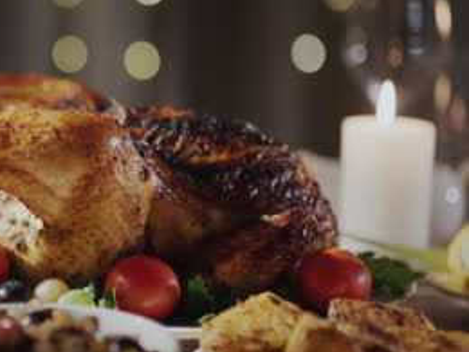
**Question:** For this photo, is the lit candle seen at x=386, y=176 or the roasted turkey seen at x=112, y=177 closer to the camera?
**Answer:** roasted turkey

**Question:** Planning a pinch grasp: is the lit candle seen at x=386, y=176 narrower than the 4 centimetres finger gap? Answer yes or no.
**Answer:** no

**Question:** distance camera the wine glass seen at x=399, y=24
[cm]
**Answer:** 152.8

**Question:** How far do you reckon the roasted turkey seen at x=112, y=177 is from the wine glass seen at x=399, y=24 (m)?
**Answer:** 0.643

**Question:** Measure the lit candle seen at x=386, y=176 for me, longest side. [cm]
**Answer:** 12.3

